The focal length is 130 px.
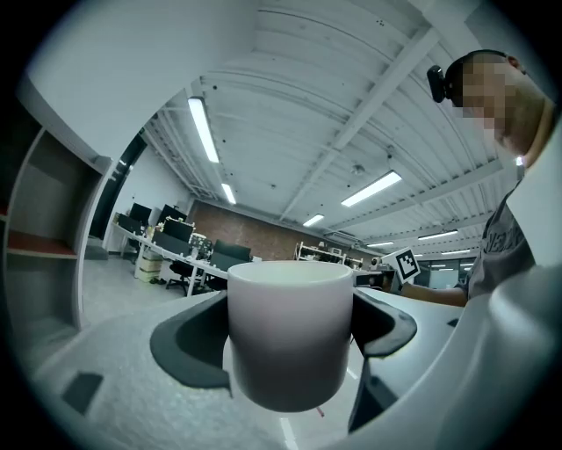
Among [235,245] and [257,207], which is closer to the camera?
[235,245]

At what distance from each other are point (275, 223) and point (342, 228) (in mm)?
2545

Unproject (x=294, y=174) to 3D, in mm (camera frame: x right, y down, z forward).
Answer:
(219, -1064, 2691)

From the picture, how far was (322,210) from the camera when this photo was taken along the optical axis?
4034 mm

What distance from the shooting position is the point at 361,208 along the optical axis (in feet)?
10.64

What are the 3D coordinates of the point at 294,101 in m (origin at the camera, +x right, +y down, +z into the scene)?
(0.123, -1.464, 1.237)

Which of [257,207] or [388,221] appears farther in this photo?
[257,207]

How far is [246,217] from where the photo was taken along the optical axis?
4984 millimetres

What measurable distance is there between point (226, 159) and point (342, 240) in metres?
4.98

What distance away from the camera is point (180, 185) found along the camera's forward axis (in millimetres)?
3933

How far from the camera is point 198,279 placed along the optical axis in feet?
9.27

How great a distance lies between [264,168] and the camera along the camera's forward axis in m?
2.72

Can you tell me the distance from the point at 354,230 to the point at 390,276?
214.48 inches

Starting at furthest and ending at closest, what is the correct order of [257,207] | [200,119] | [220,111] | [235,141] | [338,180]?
[257,207] > [338,180] > [235,141] > [220,111] > [200,119]

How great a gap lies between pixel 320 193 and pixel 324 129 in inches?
69.03

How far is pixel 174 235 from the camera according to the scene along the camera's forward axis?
6.569 feet

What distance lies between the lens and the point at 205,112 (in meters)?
1.13
